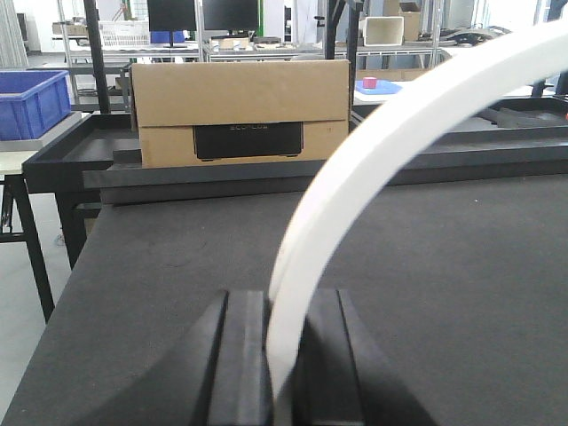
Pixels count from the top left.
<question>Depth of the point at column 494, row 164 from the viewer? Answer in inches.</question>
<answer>About 41.2 in from the camera.</answer>
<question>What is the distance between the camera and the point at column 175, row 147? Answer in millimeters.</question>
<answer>Roughly 936 mm from the viewpoint.</answer>
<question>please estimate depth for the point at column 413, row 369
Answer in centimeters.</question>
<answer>52.0 cm or so.</answer>
